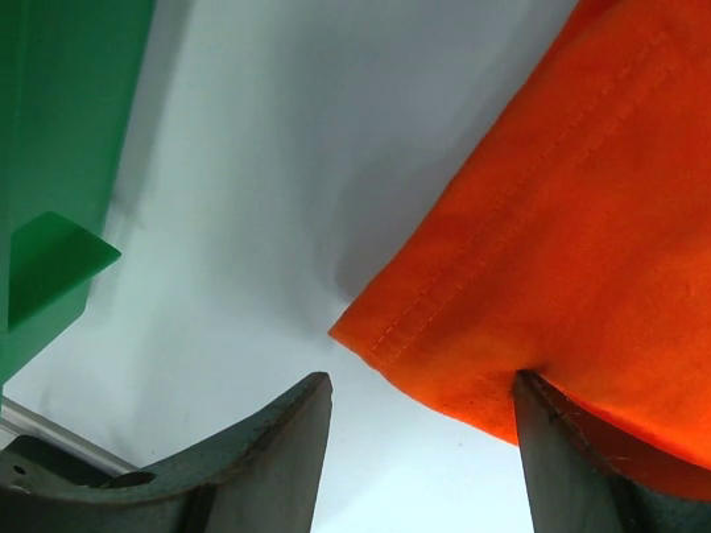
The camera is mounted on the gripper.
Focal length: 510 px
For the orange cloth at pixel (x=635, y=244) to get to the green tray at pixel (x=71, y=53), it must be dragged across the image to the left.
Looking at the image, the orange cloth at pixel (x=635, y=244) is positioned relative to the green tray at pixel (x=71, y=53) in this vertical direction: down.
